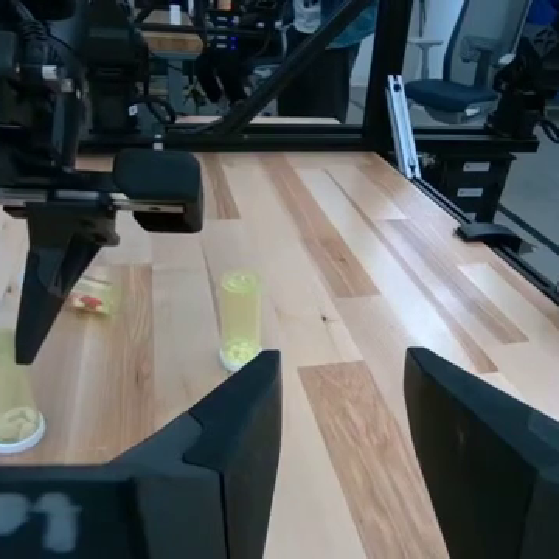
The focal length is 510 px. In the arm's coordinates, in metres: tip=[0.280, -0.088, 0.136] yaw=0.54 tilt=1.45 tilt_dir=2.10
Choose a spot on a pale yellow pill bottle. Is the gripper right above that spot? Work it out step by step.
Pale yellow pill bottle: at (0, 379)
Spot straight below the gripper: below the image
Offset right in the image ≈ -0.143 m
Offset up in the image ≈ 0.096 m
Image right, in the arm's axes = (cos(yaw), sin(yaw)) = (cos(0.54), sin(0.54)) = (0.858, 0.514)
Image up, in the arm's axes = (-sin(yaw), cos(yaw)) = (-0.514, 0.858)
Move = offset right × image right + offset up × image up = -0.143 × (0.858, 0.514) + 0.096 × (-0.514, 0.858) = (-0.172, 0.009) m
Goal = tip + move = (0.280, -0.088) + (-0.172, 0.009) = (0.108, -0.079) m
Length of the move = √((-0.172)² + 0.009²) = 0.172 m
Lined up (within 0.02 m)? 0.172 ≥ 0.02, so no
